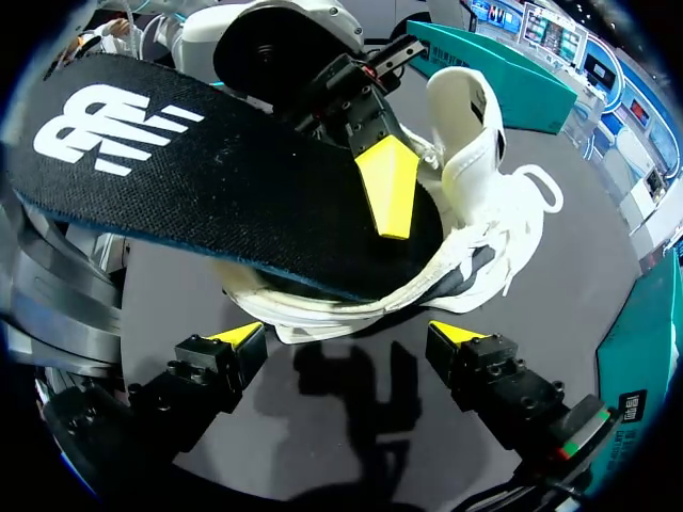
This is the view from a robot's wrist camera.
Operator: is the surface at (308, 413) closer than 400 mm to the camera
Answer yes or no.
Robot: Yes.
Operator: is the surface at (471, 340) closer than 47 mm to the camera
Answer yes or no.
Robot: No.
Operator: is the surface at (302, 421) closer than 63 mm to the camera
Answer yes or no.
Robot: No.
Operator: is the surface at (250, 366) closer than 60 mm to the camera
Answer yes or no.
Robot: No.
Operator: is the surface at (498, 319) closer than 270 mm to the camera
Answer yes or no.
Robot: Yes.
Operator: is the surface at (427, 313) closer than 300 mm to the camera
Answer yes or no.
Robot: Yes.
